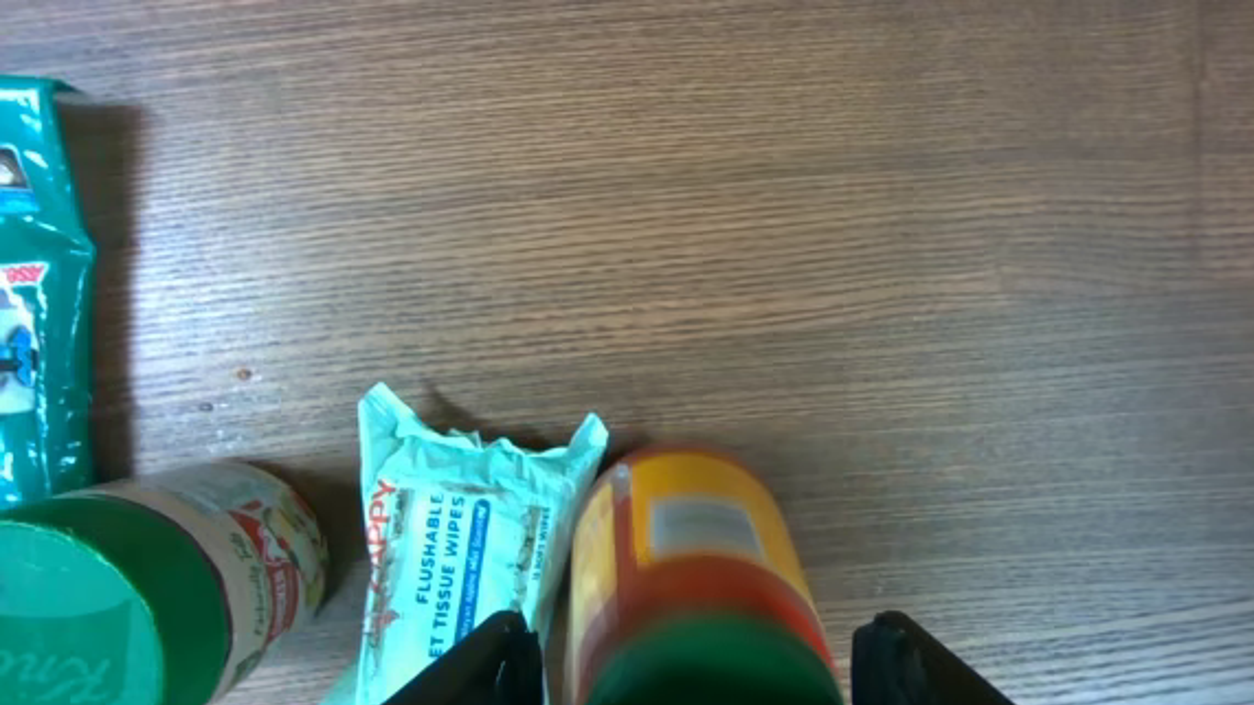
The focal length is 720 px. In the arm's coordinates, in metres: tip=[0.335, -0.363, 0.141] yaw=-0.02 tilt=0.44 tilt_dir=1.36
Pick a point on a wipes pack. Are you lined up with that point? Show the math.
Wipes pack: at (471, 501)
Spot straight below the gripper: (698, 649)
Error right in the image ≈ -0.056 m
Error up in the image ≈ 0.001 m
Image right, in the arm's axes = (cos(yaw), sin(yaw)) = (cos(-0.02), sin(-0.02)) = (1.000, -0.020)
Image up, in the arm's axes = (-sin(yaw), cos(yaw)) = (0.020, 1.000)
Move = error right · image right + error up · image up = -0.056 · (1.000, -0.020) + 0.001 · (0.020, 1.000) = (-0.056, 0.002) m
Target = tip + move = (0.335, -0.363) + (-0.056, 0.002) = (0.279, -0.361) m
Distance to move = √((-0.056)² + 0.002²) = 0.056 m
Lined up (within 0.02 m)? 0.056 ≥ 0.02, so no
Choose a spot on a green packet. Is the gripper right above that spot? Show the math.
Green packet: at (47, 244)
Spot straight below the gripper: (698, 649)
Error right in the image ≈ -0.190 m
Error up in the image ≈ 0.076 m
Image right, in the arm's axes = (cos(yaw), sin(yaw)) = (cos(-0.02), sin(-0.02)) = (1.000, -0.020)
Image up, in the arm's axes = (-sin(yaw), cos(yaw)) = (0.020, 1.000)
Move = error right · image right + error up · image up = -0.190 · (1.000, -0.020) + 0.076 · (0.020, 1.000) = (-0.188, 0.080) m
Target = tip + move = (0.335, -0.363) + (-0.188, 0.080) = (0.147, -0.283) m
Distance to move = √((-0.188)² + 0.080²) = 0.204 m
Lined up (within 0.02 m)? 0.204 ≥ 0.02, so no
